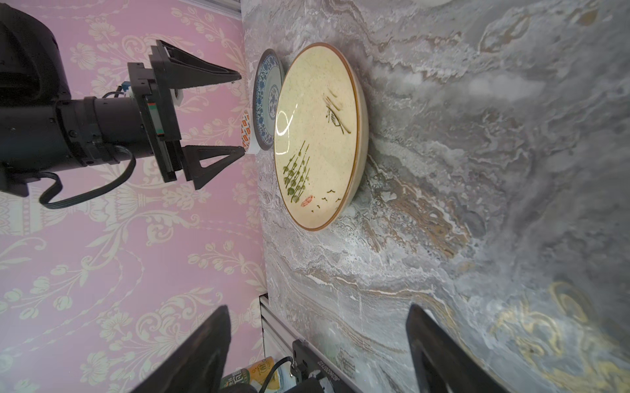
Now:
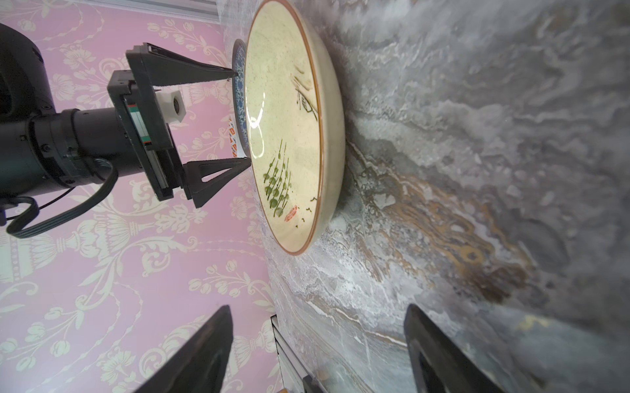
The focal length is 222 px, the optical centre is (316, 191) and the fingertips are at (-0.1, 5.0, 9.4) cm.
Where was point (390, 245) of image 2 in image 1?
[389, 226]
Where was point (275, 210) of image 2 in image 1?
[292, 197]
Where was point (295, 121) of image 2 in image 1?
[322, 130]
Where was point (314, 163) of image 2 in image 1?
[335, 164]
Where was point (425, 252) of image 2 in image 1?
[412, 230]
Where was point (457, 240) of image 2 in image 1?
[433, 222]
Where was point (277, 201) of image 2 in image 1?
[294, 190]
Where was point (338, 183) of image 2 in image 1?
[358, 181]
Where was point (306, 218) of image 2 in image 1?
[322, 205]
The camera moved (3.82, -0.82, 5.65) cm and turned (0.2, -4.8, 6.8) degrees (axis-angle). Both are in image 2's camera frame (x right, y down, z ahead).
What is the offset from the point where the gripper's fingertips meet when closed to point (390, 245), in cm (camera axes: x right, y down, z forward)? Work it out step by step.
Same point in image 1: (389, 226)
Lens distortion: small
With the camera's turn undone = (389, 226) rotated by (-0.2, 4.8, -6.8) degrees = (414, 218)
Disparity in y = 218 - 245 = -27 px
Pixels from centre = 218 - 191 = 27 px
Depth = (focal length × move down - pixels from centre × move ahead) / disparity = (222 × (-0.82) - 27 × 5.65) / (-27) = (-182.04 - 152.55) / (-27) = -334.59 / (-27) = 12.4 cm
Right of the camera ≈ 4.1 cm
Down from the camera ≈ 2.8 cm
Offset = (right, down, depth) - fingertips = (4.1, 2.8, 12.4) - (-0.1, 5.0, 9.4) = (4.2, -2.2, 3.0) cm
Between the fingers? no
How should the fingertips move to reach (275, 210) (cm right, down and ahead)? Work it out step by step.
Same point in image 1: (292, 197)
Lens distortion: small
With the camera's turn undone = (292, 197) rotated by (-0.2, 4.8, -6.8) degrees = (312, 199)
Disparity in x = 312 - 275 = 37 px
Pixels from centre = 312 - 316 = -4 px
Depth = (focal length × move right - pixels from centre × move ahead) / disparity = (222 × 3.82 - (-4) × 5.65) / 37 = (848.04 - (-22.6)) / 37 = 870.64 / 37 = 23.5 cm
Right of the camera = (x - centre x) × depth / focal length = (275 - 316) × 23.5 / 222 = -4.3 cm
Down from the camera = (y - centre y) × depth / focal length = (210 - 191) × 23.5 / 222 = 2.0 cm
Offset = (right, down, depth) - fingertips = (-4.3, 2.0, 23.5) - (-0.1, 5.0, 9.4) = (-4.2, -3.0, 14.1) cm
Between the fingers? no
